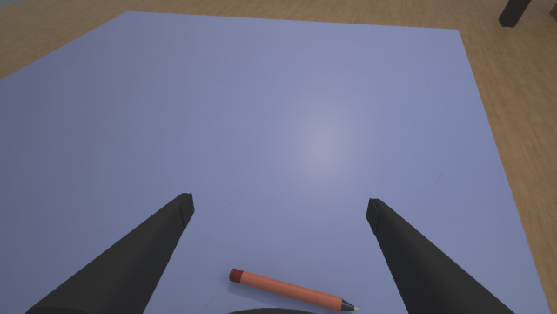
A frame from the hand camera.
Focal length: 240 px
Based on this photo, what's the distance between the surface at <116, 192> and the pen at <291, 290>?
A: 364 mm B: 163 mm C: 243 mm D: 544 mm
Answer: C
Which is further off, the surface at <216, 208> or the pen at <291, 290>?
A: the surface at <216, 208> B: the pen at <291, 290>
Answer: A
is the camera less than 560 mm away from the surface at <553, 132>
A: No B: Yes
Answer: A
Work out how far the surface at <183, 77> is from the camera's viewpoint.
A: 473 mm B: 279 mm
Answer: A
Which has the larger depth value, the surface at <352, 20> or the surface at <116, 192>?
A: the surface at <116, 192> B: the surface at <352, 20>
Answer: B
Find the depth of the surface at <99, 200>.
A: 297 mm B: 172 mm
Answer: A
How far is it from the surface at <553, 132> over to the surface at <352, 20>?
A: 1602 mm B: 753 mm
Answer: A
